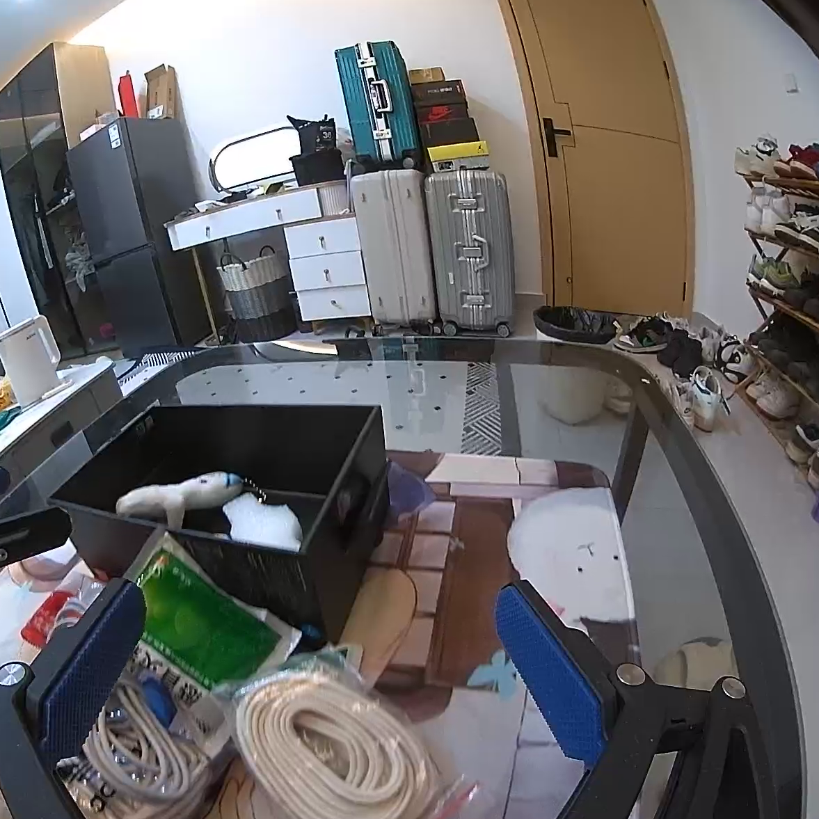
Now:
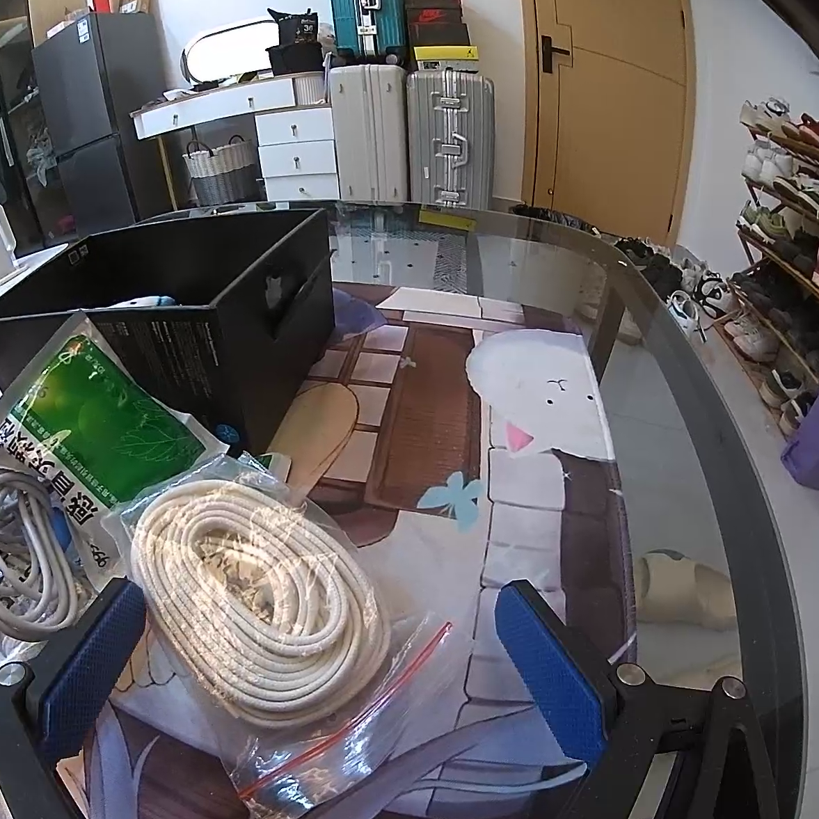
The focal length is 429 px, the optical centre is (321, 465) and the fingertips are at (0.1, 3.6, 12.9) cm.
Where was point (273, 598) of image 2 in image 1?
[348, 762]
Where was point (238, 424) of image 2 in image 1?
[318, 622]
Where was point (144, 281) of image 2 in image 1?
[206, 451]
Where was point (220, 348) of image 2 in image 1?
[307, 577]
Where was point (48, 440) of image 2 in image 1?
[154, 643]
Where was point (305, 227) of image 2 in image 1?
[366, 434]
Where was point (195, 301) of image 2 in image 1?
[267, 491]
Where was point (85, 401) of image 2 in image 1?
[178, 608]
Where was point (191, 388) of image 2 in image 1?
[279, 600]
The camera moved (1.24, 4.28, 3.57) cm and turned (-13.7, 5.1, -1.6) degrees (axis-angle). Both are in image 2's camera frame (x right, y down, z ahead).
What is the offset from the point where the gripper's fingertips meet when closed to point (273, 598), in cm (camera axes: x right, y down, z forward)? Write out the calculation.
In image 1: (348, 762)
Lens distortion: too large to triangulate
Depth by eye ≈ 11.1 cm
Right of the camera ≈ -1.3 cm
Down from the camera ≈ 3.6 cm
From the fingertips = (right, down, depth) - fingertips = (-1.3, 3.6, 11.1) - (0.1, 3.6, 12.9) = (-1.4, 0.0, -1.8) cm
Between the fingers? yes
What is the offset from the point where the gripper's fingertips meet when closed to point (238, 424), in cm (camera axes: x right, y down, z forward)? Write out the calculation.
In image 1: (318, 622)
Lens distortion: too large to triangulate
Depth by eye ≈ 16.0 cm
Right of the camera = (x - centre x) × depth / focal length = (238 - 321) × 16.0 / 429 = -3.1 cm
Down from the camera = (y - centre y) × depth / focal length = (424 - 465) × 16.0 / 429 = -1.5 cm
From the fingertips = (right, down, depth) - fingertips = (-3.1, -1.5, 16.0) - (0.1, 3.6, 12.9) = (-3.2, -5.1, 3.1) cm
Between the fingers? no
